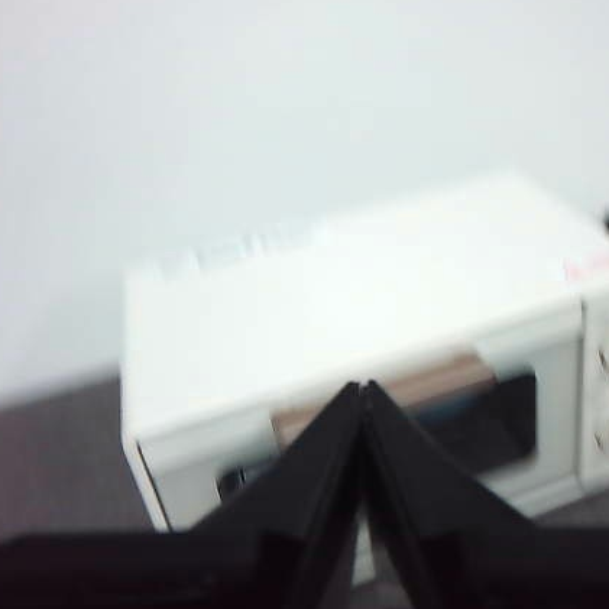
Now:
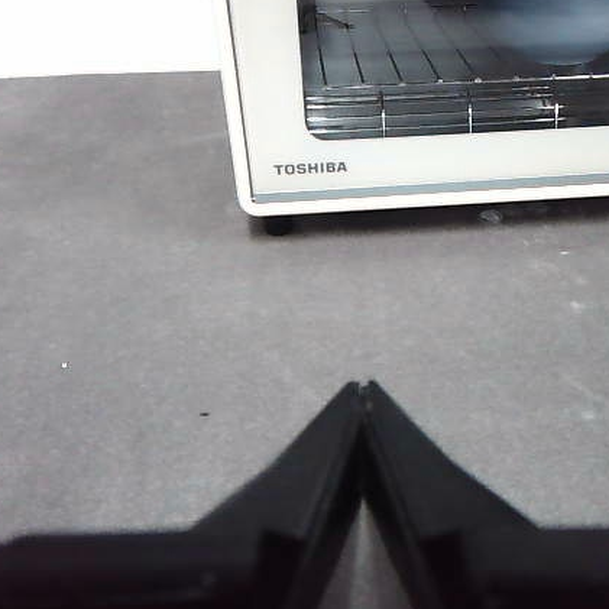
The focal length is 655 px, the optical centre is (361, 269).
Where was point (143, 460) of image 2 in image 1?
out of view
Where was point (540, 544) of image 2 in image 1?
on the gripper
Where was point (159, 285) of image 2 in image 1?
out of view
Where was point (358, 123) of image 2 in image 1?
hidden
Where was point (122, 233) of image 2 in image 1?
out of view
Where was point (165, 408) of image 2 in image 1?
out of view
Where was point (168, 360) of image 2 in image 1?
out of view
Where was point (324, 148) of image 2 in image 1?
hidden
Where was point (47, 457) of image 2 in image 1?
out of view
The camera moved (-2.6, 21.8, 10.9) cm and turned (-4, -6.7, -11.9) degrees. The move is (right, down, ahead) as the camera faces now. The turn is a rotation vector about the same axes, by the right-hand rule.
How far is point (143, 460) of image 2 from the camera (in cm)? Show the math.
In image 1: out of view, so can't triangulate
Estimated depth ≈ 26.0 cm
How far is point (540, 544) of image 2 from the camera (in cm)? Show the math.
In image 1: it moves with the camera, so can't triangulate
Estimated depth ≈ 5.5 cm
